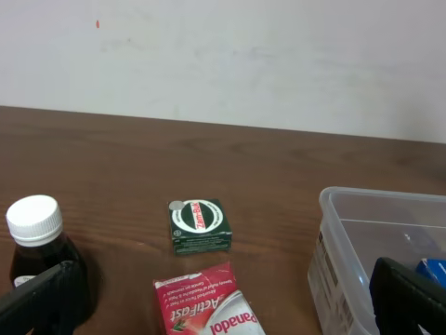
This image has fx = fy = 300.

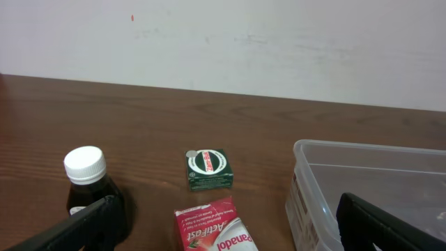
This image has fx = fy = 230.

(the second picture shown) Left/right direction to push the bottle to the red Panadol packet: right.
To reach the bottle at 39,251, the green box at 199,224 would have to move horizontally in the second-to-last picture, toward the left.
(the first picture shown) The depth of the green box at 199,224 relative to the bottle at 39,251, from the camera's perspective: farther.
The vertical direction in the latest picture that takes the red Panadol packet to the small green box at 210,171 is up.
